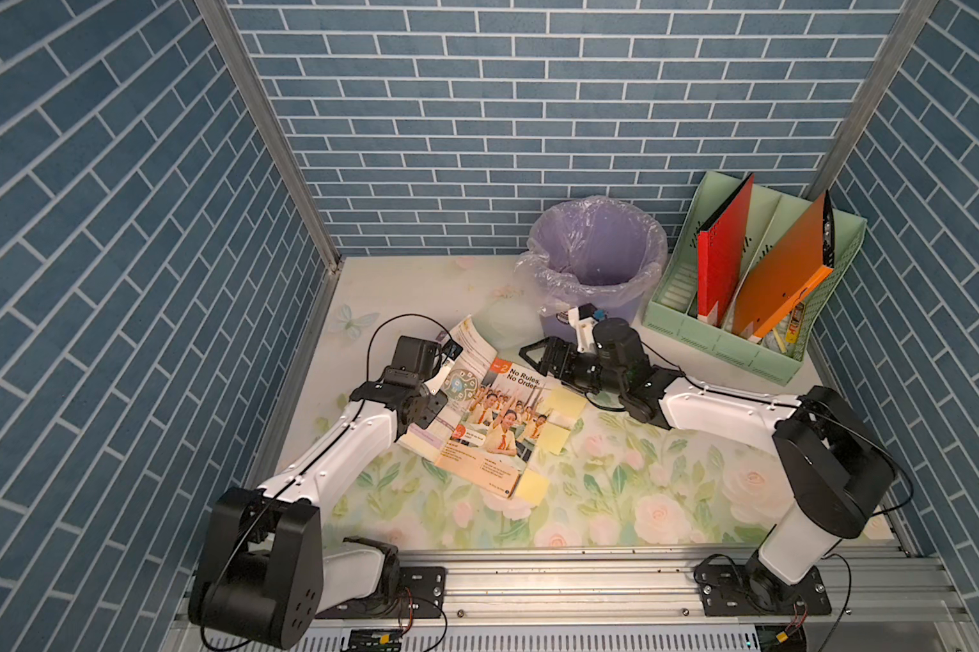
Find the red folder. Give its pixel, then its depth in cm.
(722, 245), 90.8 cm
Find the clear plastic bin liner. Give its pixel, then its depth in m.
(584, 250), 1.023 m
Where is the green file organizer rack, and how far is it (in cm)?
(747, 274), 114.4 cm
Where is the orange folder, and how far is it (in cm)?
(800, 256), 79.5 cm
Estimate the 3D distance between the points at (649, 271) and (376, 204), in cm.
68.6
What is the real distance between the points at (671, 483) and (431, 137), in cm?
84.5
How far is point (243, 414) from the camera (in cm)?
90.1
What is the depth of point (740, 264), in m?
1.148
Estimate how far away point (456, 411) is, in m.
0.923
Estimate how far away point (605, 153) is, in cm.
103.1
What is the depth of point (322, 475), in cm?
47.7
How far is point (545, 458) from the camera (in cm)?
89.3
